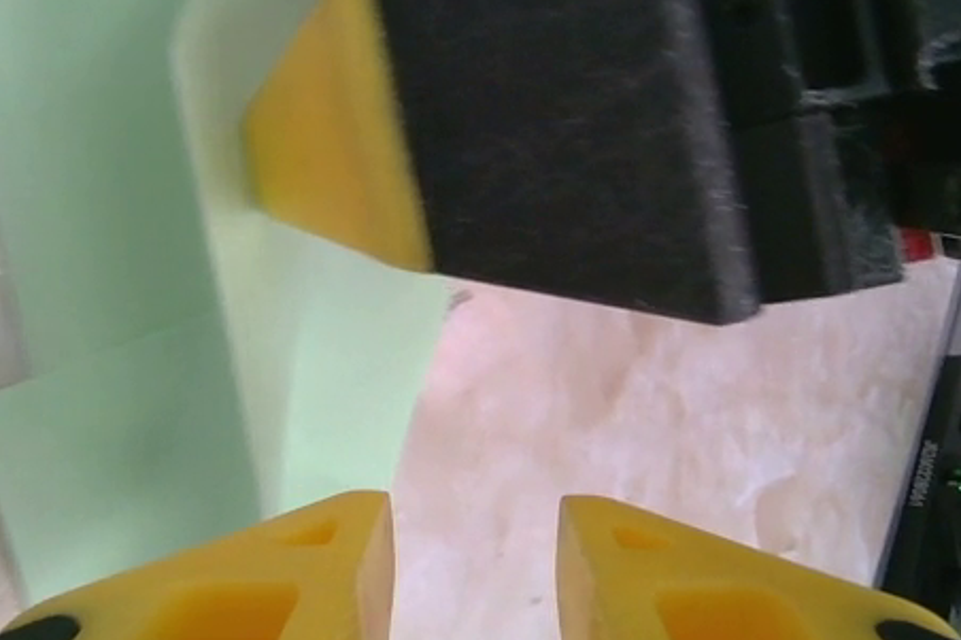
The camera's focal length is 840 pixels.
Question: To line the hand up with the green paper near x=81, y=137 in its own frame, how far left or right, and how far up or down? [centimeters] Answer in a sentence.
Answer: The in-plane displacement from the gripper axis to the green paper near x=81, y=137 amounts to 6.2 cm left and 2.8 cm up.

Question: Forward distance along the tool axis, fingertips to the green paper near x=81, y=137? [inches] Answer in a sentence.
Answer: The along-axis distance from the fingertips to the green paper near x=81, y=137 works out to 2.1 in.

